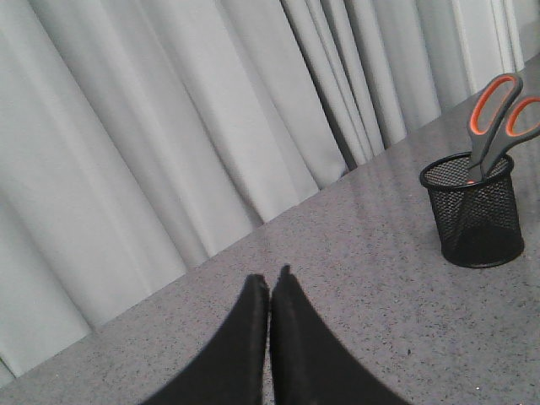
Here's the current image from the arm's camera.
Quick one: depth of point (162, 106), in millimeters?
608 mm
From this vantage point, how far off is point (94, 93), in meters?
0.580 m
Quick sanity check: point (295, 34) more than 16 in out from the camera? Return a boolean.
true
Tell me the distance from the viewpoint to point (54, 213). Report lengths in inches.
22.0 in
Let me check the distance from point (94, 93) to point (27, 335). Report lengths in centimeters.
33.1 cm
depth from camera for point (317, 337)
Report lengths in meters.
0.081 m
